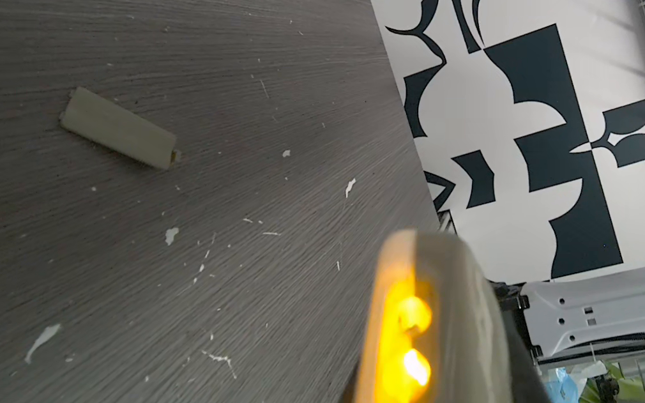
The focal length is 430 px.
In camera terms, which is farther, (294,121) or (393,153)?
(393,153)

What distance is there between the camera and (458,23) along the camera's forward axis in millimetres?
701

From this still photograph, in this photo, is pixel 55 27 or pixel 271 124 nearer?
pixel 55 27

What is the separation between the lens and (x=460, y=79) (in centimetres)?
72.8

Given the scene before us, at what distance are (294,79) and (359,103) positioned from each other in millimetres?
144

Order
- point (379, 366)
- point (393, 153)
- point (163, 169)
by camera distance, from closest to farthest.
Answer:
point (379, 366), point (163, 169), point (393, 153)

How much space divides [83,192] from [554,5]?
68.7cm

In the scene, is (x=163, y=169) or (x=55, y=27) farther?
(x=163, y=169)

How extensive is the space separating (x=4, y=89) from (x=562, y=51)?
27.56 inches

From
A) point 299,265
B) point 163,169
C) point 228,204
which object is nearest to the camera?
point 163,169

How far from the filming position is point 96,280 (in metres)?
0.26

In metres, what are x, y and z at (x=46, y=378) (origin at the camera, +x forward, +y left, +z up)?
(0.233, 0.109, -0.065)

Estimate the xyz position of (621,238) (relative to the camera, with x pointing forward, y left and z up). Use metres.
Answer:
(0.679, -0.523, -0.071)

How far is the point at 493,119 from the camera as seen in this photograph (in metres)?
0.72

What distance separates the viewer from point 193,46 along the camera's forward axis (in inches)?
13.13

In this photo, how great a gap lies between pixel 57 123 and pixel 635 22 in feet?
2.44

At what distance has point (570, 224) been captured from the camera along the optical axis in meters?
0.71

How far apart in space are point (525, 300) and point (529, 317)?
0.02 metres

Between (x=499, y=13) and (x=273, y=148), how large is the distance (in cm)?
50.8

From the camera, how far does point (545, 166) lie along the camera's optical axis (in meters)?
0.70

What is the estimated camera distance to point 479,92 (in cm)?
71.9

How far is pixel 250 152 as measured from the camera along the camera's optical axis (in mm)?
364

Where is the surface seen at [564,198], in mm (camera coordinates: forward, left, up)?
(704, -431, -3)
